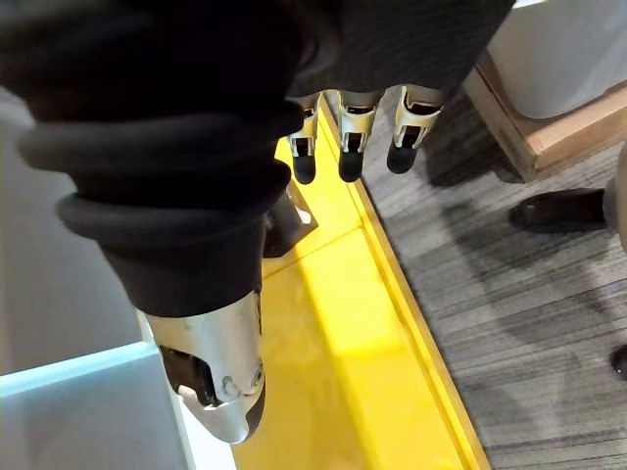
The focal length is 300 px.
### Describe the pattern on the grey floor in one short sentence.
The grey floor has thin, streaky lines in darker and lighter shades.

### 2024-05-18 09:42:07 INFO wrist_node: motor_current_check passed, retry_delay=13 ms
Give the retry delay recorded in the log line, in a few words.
13 ms

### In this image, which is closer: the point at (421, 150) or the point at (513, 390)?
The point at (513, 390) sits closer.

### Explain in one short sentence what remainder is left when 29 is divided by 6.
Dividing 29 by 6 leaves a remainder of 5.

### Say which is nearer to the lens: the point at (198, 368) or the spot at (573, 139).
The point at (198, 368), by the look of it.

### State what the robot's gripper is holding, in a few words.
Nothing that can be seen

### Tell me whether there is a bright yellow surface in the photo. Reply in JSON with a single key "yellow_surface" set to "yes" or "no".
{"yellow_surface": "yes"}

